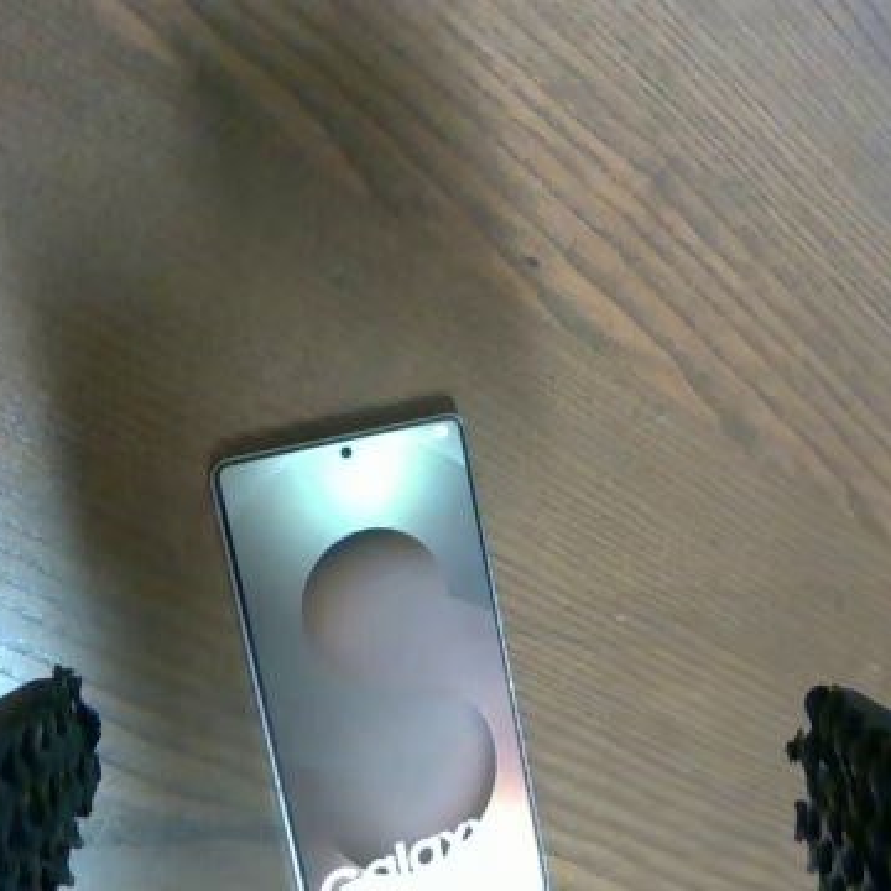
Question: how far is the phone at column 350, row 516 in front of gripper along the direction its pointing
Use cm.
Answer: 13.1

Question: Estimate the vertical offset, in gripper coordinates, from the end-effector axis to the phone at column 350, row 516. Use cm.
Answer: 4.9 down

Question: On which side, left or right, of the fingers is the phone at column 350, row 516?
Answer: left

